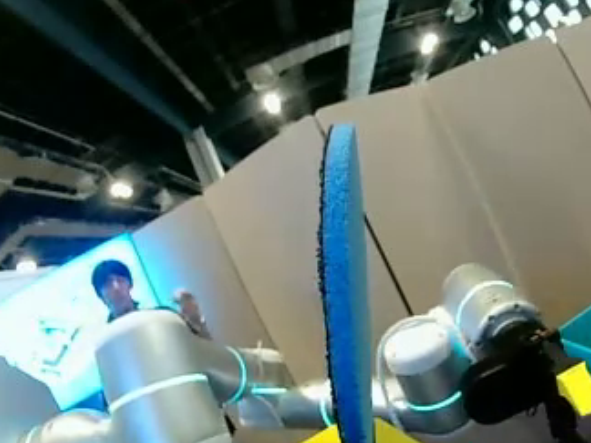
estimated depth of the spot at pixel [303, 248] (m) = 1.86
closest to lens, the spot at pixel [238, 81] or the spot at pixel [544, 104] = spot at pixel [544, 104]
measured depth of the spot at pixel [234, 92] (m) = 6.16
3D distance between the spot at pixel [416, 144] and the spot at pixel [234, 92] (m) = 4.97
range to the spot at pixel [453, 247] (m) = 1.76
